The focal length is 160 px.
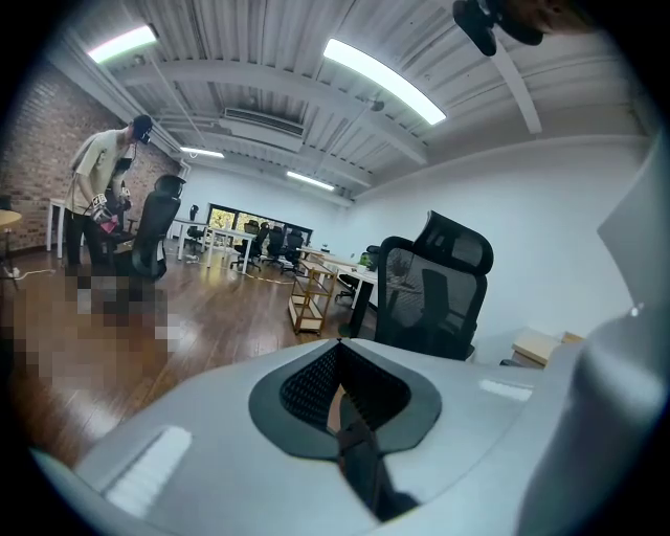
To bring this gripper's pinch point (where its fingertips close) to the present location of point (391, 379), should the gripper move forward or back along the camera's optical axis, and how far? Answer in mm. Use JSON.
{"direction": "back", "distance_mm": 46}

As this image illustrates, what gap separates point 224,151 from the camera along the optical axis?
130.92 inches

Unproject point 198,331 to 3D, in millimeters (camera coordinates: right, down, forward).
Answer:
(-1134, 565, 1005)

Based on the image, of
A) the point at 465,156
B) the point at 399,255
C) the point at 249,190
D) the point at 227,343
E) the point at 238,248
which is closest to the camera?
the point at 399,255

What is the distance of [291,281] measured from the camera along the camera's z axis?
335.8 centimetres

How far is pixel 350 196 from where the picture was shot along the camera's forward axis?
193.13 inches

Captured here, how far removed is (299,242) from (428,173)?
3.259 m

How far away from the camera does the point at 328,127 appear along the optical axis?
230.3cm

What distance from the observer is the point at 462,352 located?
48.6 cm

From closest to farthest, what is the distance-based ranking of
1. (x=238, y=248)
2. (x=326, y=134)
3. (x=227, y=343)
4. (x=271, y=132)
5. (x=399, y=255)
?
1. (x=399, y=255)
2. (x=227, y=343)
3. (x=271, y=132)
4. (x=326, y=134)
5. (x=238, y=248)

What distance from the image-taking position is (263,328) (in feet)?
4.650

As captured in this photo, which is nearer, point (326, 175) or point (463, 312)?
point (463, 312)

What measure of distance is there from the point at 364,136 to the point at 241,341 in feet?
11.230

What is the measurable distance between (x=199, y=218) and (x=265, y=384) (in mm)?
5568

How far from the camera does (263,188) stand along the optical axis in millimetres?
4184

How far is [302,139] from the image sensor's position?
7.744 feet

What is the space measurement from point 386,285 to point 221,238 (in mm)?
5468

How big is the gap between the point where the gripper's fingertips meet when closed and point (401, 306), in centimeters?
42.5

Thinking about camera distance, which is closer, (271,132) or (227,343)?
(227,343)

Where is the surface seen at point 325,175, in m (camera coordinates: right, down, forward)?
(-0.296, -2.544, 4.210)

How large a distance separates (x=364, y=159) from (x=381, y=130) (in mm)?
1426

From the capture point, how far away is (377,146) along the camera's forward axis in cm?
251.1

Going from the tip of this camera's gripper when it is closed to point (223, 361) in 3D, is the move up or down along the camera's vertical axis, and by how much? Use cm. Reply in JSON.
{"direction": "down", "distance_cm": 62.7}

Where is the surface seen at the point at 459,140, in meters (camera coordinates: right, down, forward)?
(1.766, -1.754, 1.558)

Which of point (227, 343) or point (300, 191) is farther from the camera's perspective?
point (300, 191)

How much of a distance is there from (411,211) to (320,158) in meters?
2.313

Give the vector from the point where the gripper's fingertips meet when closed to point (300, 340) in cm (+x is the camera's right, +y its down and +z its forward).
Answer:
(-33.6, 68.9, 129.4)
